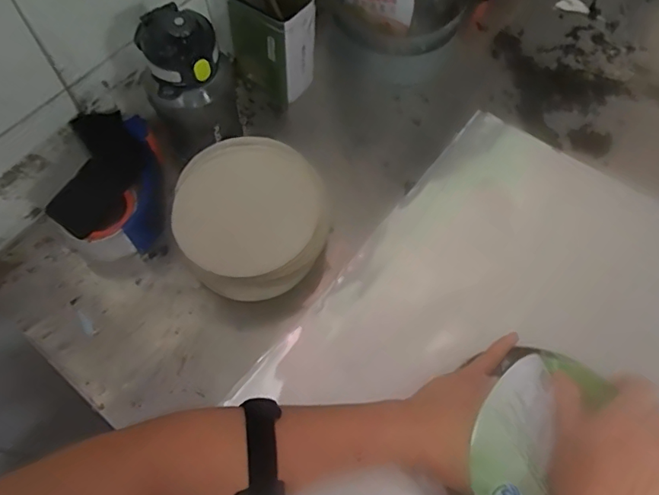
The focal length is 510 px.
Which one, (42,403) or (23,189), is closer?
(23,189)

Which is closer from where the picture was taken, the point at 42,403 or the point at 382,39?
the point at 382,39

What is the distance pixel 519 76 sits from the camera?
27.91 inches

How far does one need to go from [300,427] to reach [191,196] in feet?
0.86

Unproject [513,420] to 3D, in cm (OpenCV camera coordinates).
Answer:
(14.2, 13.3, 39.9)

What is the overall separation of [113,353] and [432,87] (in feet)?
1.73

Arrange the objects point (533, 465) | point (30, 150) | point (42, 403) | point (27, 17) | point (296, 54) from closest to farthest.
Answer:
point (533, 465), point (27, 17), point (30, 150), point (296, 54), point (42, 403)

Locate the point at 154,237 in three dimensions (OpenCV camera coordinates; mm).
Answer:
(-198, -11, 575)

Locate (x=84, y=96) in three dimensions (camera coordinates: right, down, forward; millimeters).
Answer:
(-269, -166, 555)

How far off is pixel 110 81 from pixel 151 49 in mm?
122

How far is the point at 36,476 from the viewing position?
0.30m

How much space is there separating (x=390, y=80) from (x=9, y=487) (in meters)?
0.63

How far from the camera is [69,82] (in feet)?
1.75

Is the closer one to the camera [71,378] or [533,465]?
[533,465]

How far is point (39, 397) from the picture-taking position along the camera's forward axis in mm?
766

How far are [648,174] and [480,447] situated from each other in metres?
0.45

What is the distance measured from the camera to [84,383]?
1.673 feet

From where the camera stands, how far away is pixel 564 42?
736mm

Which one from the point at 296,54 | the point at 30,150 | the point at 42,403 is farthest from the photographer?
the point at 42,403

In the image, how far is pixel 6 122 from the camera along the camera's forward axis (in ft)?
1.66

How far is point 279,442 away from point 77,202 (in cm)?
33.5

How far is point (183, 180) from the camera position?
539mm

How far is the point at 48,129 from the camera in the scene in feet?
1.78
